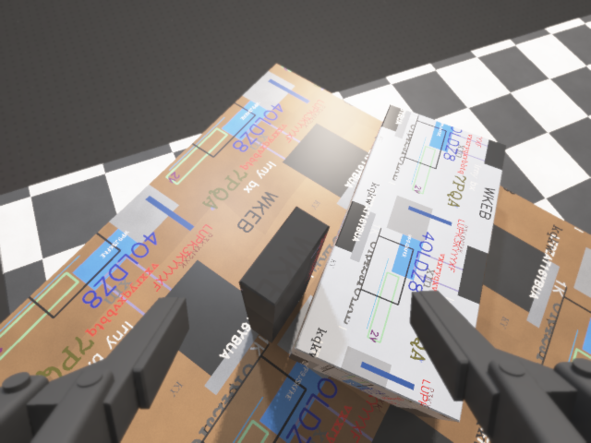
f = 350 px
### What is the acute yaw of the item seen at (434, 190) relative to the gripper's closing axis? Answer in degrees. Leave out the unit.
66

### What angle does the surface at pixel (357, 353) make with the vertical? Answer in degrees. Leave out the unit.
90

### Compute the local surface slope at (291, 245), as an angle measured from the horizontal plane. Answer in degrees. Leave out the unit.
0

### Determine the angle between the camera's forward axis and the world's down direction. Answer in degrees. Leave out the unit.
26

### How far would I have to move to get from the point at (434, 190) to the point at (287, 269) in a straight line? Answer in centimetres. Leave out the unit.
14.4

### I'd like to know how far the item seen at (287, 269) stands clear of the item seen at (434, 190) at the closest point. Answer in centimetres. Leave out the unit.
0.6

